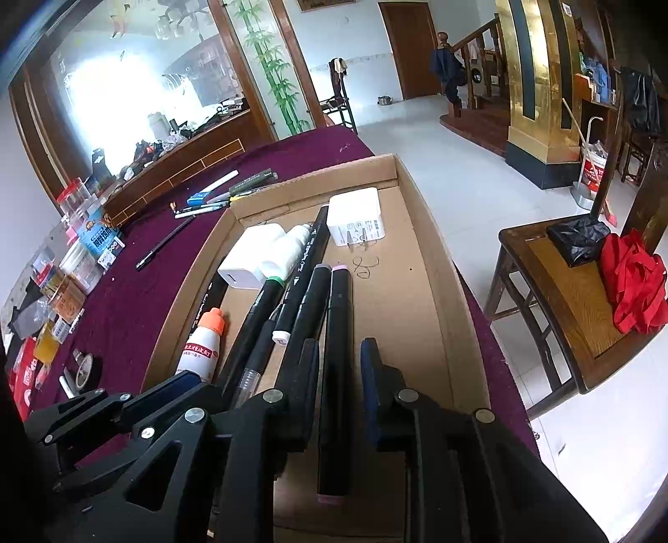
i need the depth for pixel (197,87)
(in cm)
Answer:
83.7 centimeters.
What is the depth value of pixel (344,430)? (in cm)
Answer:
10.5 centimeters.
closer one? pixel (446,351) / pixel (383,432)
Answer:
Pixel (383,432).
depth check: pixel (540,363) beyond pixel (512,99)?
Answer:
No.
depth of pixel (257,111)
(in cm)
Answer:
92.5 centimeters.
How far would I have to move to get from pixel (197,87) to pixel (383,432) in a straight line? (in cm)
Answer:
142.5 centimeters.
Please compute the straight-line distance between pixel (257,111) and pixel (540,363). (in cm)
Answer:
153.3 centimeters.
